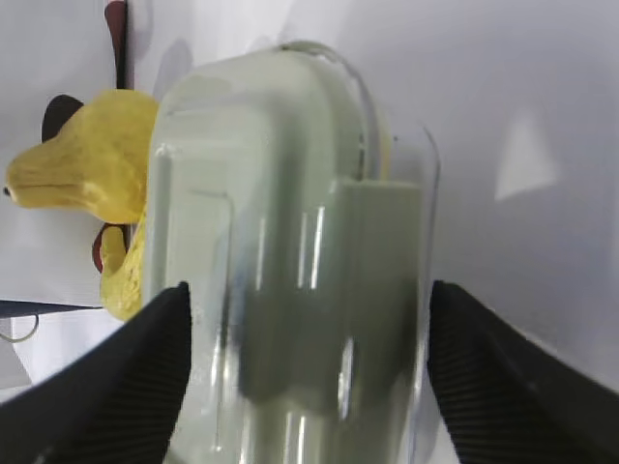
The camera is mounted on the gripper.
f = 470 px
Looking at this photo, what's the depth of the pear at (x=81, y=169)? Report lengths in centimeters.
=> 24.1 cm
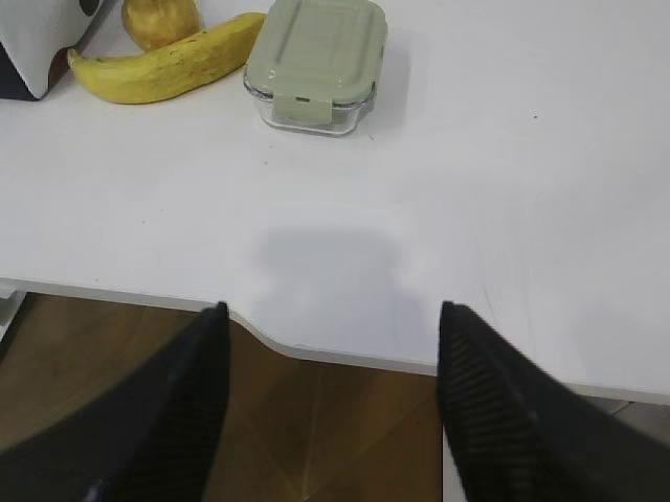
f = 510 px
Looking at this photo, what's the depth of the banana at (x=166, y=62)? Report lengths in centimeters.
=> 43.5 cm
